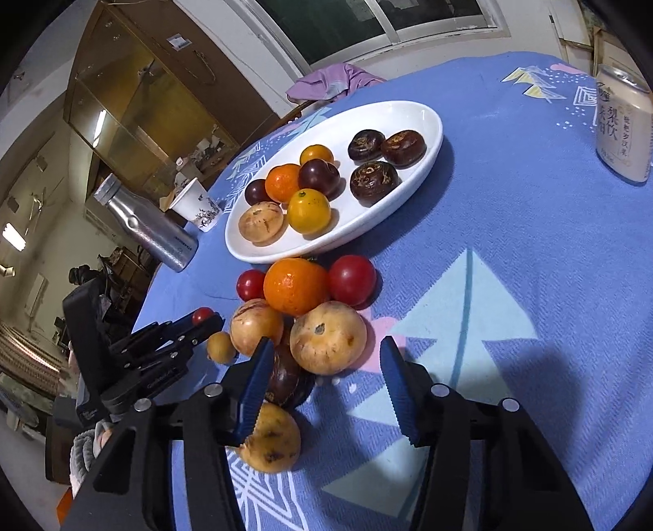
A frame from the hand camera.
- the dark brown fruit seen at <286, 386> depth from viewpoint: 13.9 cm.
- the big tan round fruit seen at <329, 338> depth from viewpoint: 13.1 cm.
- point <350, 316> depth from viewpoint: 13.5 cm.
- point <421, 171> depth from viewpoint: 14.6 cm.
